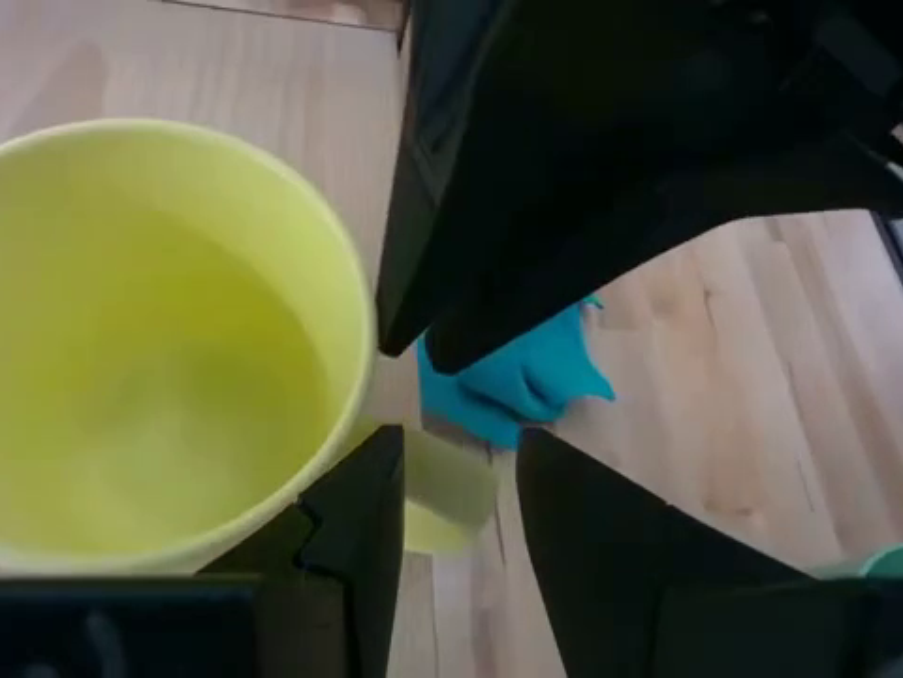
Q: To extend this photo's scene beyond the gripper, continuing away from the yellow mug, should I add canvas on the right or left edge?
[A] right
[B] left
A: A
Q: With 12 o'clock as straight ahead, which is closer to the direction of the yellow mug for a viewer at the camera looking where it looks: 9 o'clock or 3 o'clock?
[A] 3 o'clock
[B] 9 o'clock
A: B
